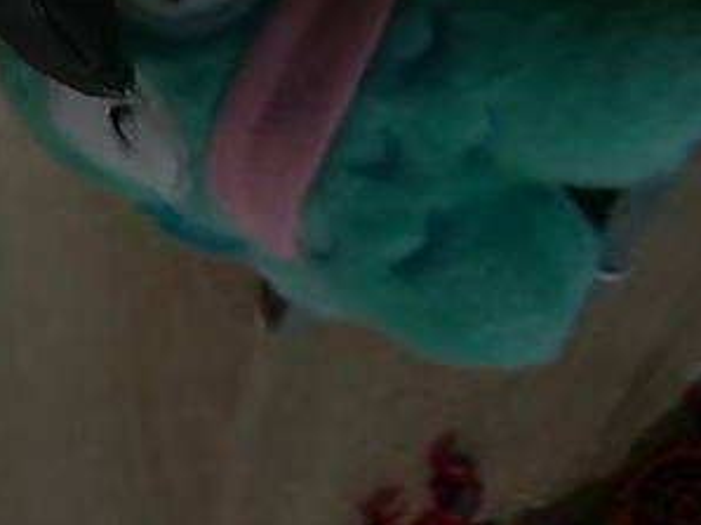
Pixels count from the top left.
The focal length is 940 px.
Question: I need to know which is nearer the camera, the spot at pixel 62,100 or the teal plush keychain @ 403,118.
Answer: the teal plush keychain @ 403,118

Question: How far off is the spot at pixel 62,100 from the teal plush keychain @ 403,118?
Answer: 5.5 centimetres

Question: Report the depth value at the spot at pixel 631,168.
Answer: 10.3 centimetres

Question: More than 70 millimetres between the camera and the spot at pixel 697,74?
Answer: yes

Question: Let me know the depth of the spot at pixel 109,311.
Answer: 19.8 centimetres

